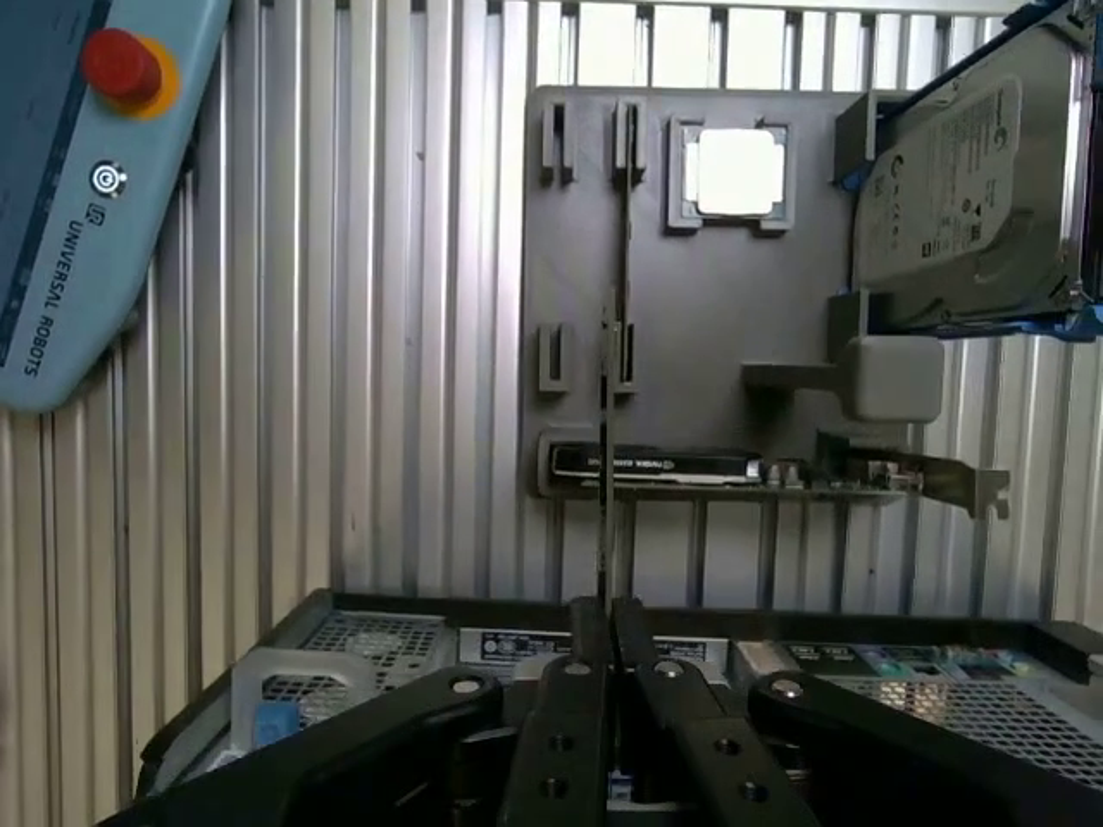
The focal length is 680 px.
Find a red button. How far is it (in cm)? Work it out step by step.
Pixel: (121, 68)
Edge pixels: (107, 97), (137, 38)
Size in pixels = √((137 - 107)² + (97 - 38)²) = 66 px
Real size ≈ 2.9 cm
Depth = focal length × real size / size in pixels = 680 × 2.9 / 66 = 29.9 cm
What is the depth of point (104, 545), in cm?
36.9
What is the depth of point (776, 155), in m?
0.34
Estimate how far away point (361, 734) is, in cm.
8.8
